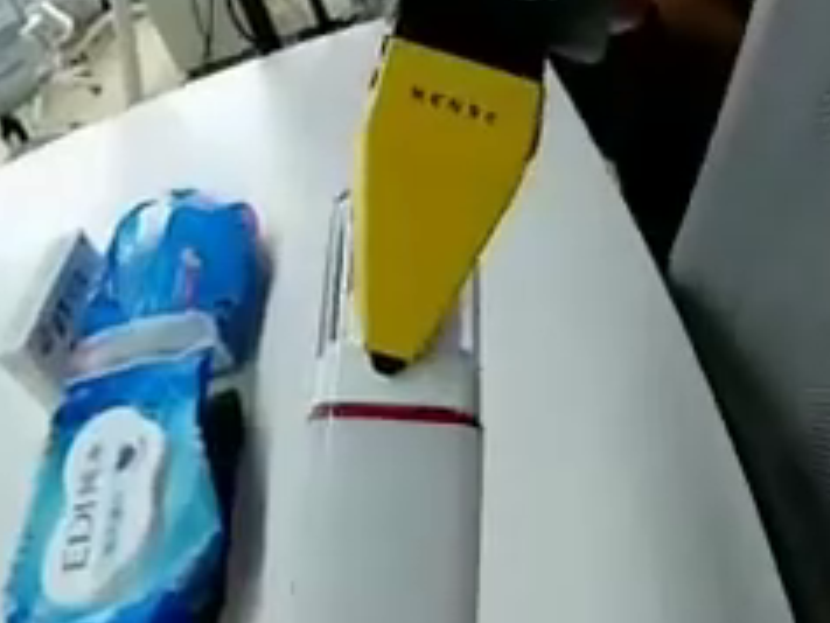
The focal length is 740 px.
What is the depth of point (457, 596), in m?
0.109
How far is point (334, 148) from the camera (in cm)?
57.4
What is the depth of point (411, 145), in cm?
10.8
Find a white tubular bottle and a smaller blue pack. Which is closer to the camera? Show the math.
White tubular bottle: at (390, 530), depth ≈ 11.1 cm
Smaller blue pack: at (124, 544), depth ≈ 31.5 cm
Comparison: 11.1 < 31.5
Closer to the camera: white tubular bottle
